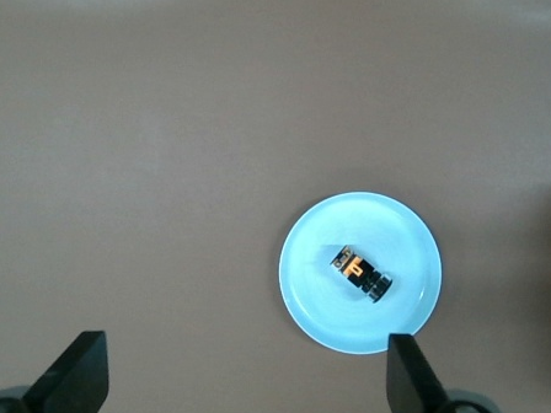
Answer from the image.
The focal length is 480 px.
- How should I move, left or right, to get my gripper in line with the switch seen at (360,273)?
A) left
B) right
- B
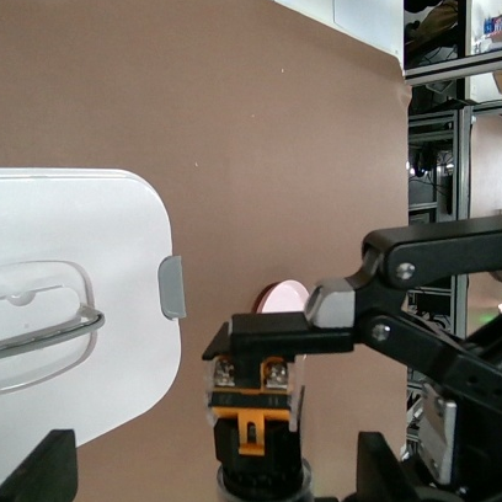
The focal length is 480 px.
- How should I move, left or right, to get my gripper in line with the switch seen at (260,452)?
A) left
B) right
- B
